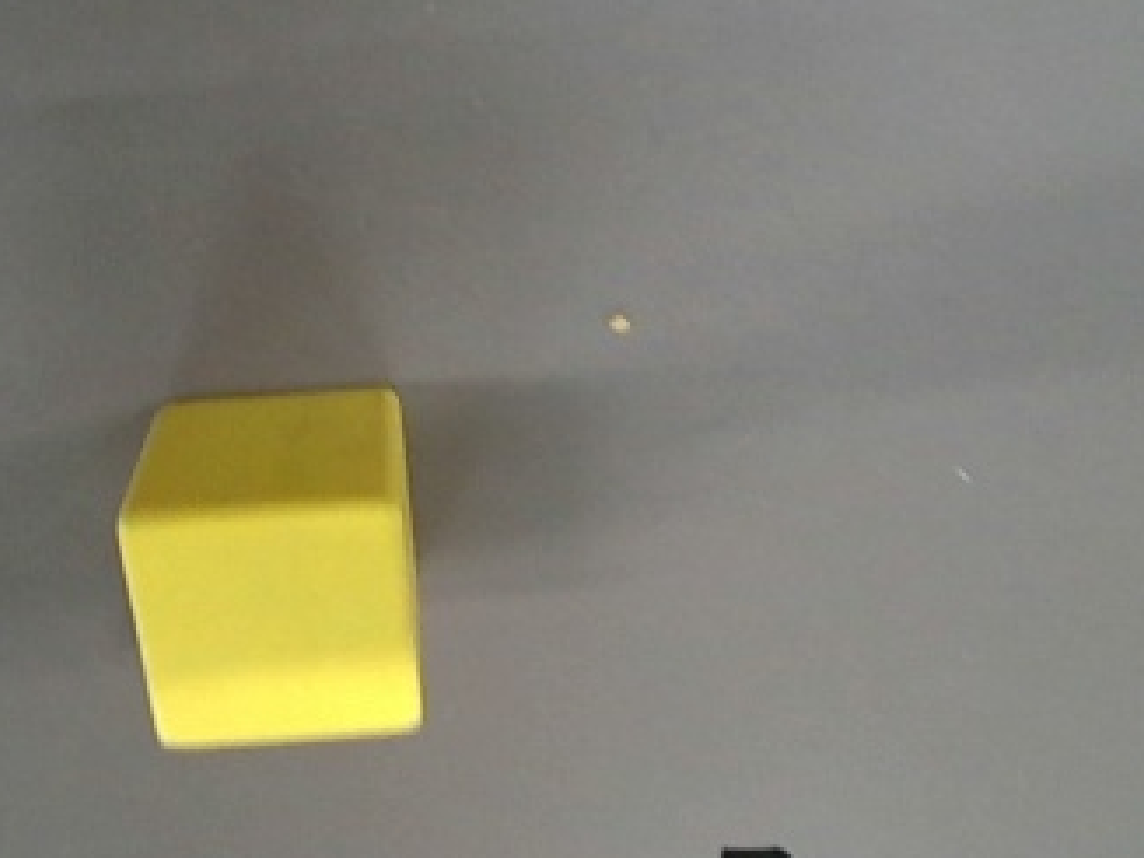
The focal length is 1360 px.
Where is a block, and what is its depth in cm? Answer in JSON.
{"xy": [281, 565], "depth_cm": 24.3}
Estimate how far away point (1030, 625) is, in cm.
30.3
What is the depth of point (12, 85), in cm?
25.4
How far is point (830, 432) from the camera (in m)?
0.284
